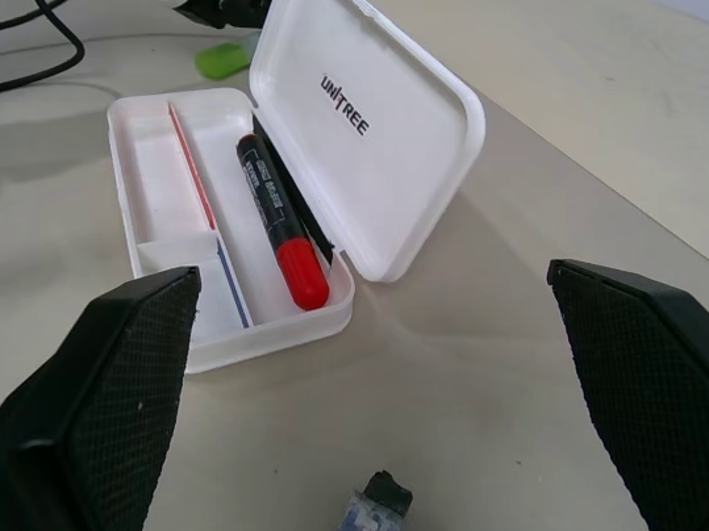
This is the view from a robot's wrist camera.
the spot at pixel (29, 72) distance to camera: 36cm
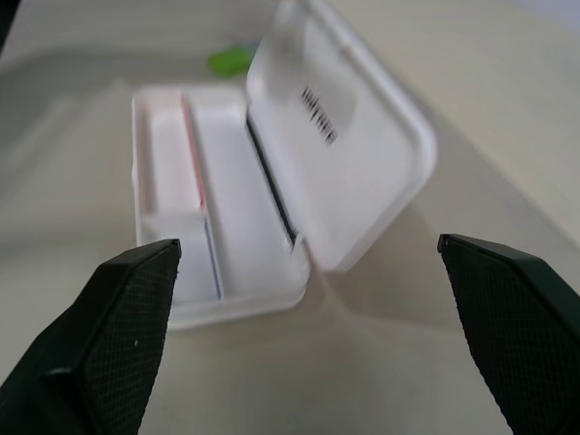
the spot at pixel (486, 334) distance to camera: 8cm
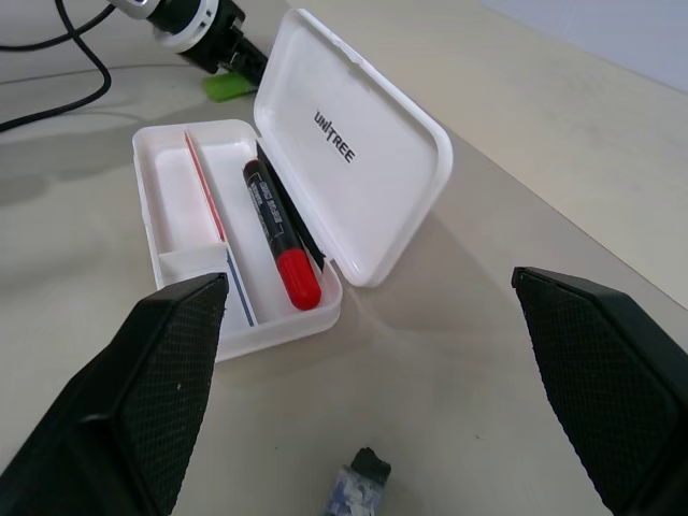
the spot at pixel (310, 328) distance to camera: 20cm
